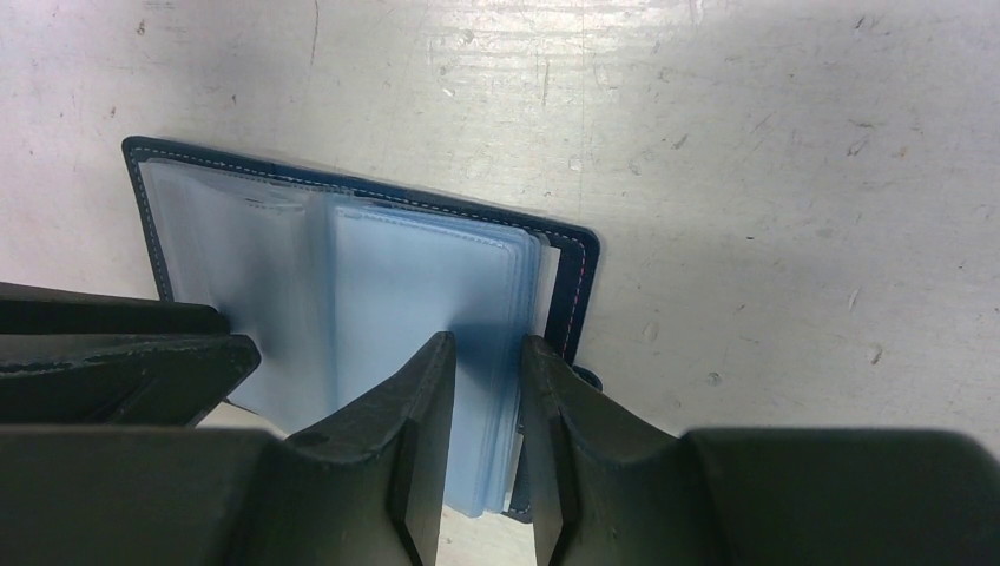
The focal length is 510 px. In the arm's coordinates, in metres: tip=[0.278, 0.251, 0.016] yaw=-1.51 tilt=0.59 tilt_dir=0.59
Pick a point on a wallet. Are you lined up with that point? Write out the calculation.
Wallet: at (344, 264)
Going straight down, the gripper lands at: (491, 337)
Gap right in the picture ≈ -0.051 m
Gap up in the picture ≈ 0.017 m
Picture right, in the arm's axes = (cos(yaw), sin(yaw)) = (cos(-1.51), sin(-1.51)) = (0.061, -0.998)
Picture up, in the arm's axes = (-sin(yaw), cos(yaw)) = (0.998, 0.061)
Move = gap right × picture right + gap up × picture up = -0.051 × (0.061, -0.998) + 0.017 × (0.998, 0.061) = (0.014, 0.052) m
Goal = tip + move = (0.278, 0.251) + (0.014, 0.052) = (0.292, 0.303) m
Length of the move = √(0.014² + 0.052²) = 0.054 m
Lined up (within 0.02 m)? 0.054 ≥ 0.02, so no
